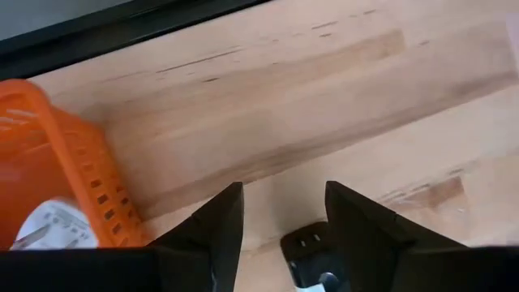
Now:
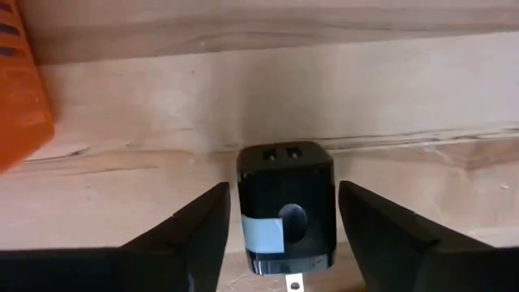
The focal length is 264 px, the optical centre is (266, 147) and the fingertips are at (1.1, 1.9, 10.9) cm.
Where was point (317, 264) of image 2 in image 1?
out of view
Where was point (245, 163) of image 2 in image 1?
[290, 252]
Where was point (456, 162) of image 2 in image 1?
[422, 204]
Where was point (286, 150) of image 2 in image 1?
[309, 235]
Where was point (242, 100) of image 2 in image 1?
[272, 207]
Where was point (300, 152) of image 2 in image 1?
[320, 233]
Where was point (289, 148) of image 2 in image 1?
[310, 234]
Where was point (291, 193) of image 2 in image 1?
[322, 265]
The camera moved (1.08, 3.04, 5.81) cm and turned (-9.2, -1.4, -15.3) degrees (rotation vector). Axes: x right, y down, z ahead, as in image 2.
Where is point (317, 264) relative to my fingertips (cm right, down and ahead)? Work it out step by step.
In image 1: out of view, so can't triangulate
Depth ≈ 9.0 cm
Right of the camera = (x - centre x) * depth / focal length = (317 - 266) * 9.0 / 264 = 1.7 cm
Down from the camera = (y - centre y) * depth / focal length = (264 - 147) * 9.0 / 264 = 4.0 cm
From the fingertips = (right, down, depth) - fingertips = (1.7, 4.0, 9.0) - (1.1, 1.9, 10.9) = (0.6, 2.1, -1.9) cm
Between the fingers? maybe
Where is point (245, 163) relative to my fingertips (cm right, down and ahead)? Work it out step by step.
In image 1: (290, 252)
Lens distortion: small
Without the rotation = (290, 252) rotated by (9.2, 1.4, 15.3) degrees = (273, 209)
Shift in y = 209 - 163 = 46 px
Pixels from centre = 209 - 147 = 62 px
Depth = (focal length * move down - pixels from centre * move ahead) / shift = (264 * 3.04 - 62 * 5.81) / 46 = (802.56 - 360.22) / 46 = 442.34 / 46 = 9.6 cm
Right of the camera = (x - centre x) * depth / focal length = (245 - 266) * 9.6 / 264 = -0.8 cm
Down from the camera = (y - centre y) * depth / focal length = (163 - 147) * 9.6 / 264 = 0.6 cm
From the fingertips = (right, down, depth) - fingertips = (-0.8, 0.6, 9.6) - (1.1, 1.9, 10.9) = (-1.9, -1.3, -1.3) cm
Between the fingers? maybe
